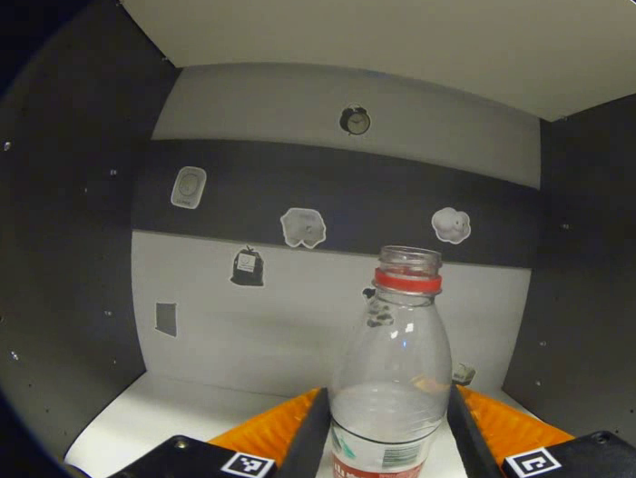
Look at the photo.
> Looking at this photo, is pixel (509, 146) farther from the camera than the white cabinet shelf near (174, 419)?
Yes.
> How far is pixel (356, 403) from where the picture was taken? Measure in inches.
Looks like 4.7 inches.
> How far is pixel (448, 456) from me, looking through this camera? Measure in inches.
7.8 inches, roughly.
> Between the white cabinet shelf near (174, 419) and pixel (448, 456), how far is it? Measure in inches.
12.1 inches or so.
